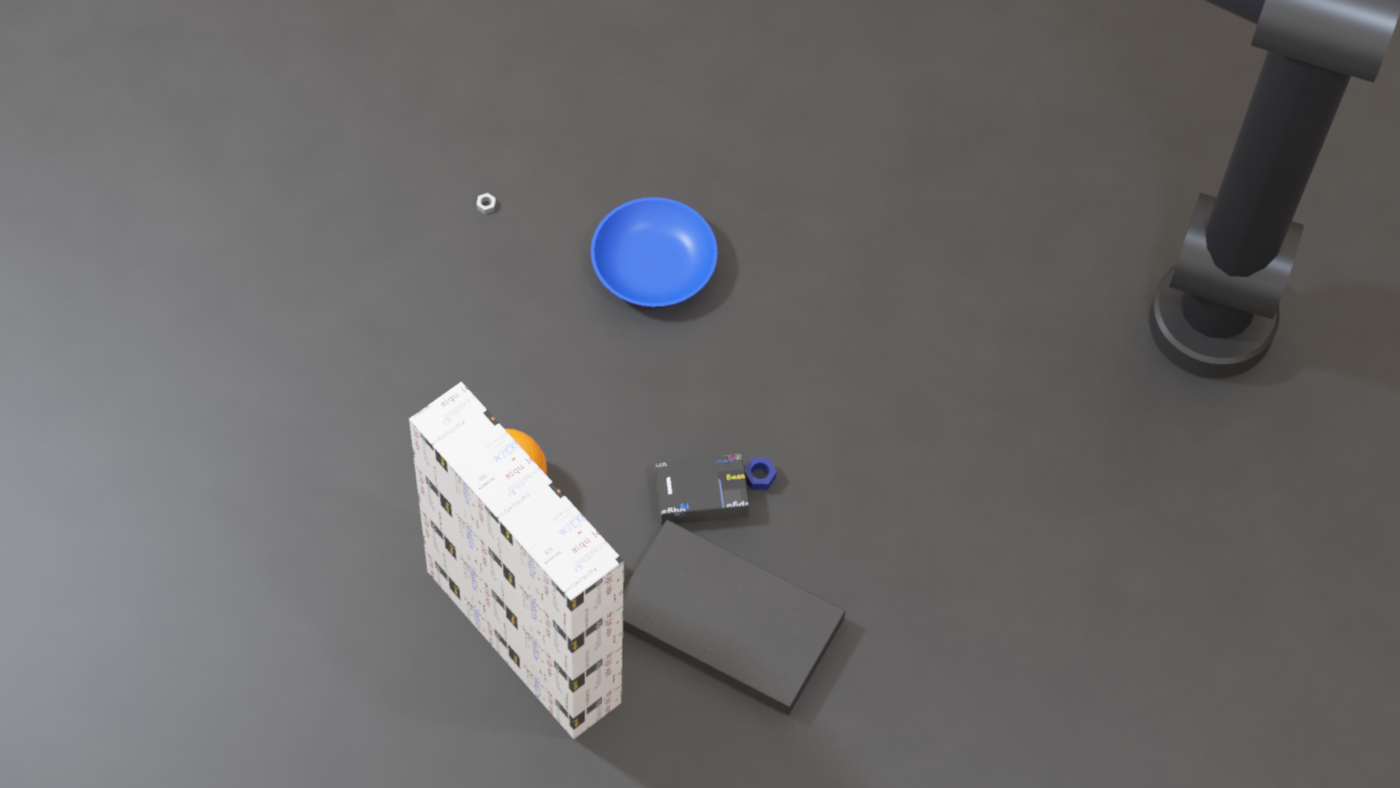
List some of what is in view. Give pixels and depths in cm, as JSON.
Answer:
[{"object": "nut", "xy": [486, 208], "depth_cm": 283.3}]

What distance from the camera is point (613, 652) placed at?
98.34 inches

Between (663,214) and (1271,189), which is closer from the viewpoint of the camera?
(1271,189)

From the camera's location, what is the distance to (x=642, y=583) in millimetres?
2643

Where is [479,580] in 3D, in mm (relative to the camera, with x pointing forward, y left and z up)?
(2532, 186, -157)

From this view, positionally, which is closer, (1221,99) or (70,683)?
(70,683)

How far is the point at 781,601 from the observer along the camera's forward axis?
2.639 metres

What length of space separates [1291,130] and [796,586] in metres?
0.597

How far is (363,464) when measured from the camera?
271.3 centimetres

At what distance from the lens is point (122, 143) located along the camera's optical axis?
2.865 m

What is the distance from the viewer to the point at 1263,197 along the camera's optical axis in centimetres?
250.8

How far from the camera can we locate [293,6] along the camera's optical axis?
2945 mm

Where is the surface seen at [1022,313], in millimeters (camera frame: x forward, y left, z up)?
(2807, -301, 75)

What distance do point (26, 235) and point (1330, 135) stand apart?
4.097 feet

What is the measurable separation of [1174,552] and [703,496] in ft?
1.397

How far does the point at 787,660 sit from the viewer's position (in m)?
2.612

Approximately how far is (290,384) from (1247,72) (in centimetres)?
98.0

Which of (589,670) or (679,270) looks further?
(679,270)
